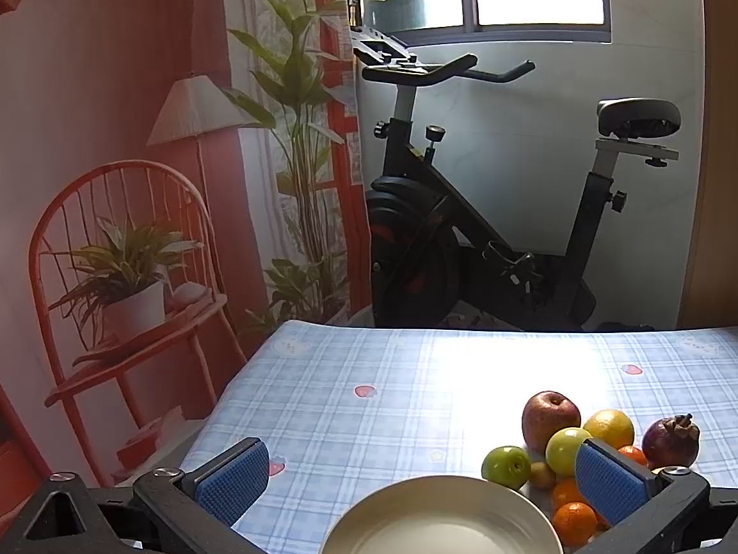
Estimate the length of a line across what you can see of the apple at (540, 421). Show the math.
Physical size ≈ 6.0 cm
Opposite edges: (523, 435), (570, 400)
Size in pixels = √((570 − 523)² + (435 − 400)²) = 59 px
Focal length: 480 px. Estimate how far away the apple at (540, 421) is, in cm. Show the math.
Distance = focal length × physical size / size in pixels = 480 × 6.0 / 59 = 48.8 cm
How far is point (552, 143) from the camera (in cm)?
135.4
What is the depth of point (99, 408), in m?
0.783
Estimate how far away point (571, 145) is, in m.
1.329
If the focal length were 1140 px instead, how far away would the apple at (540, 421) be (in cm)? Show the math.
Distance = focal length × physical size / size in pixels = 1140 × 6.0 / 59 = 115.9 cm
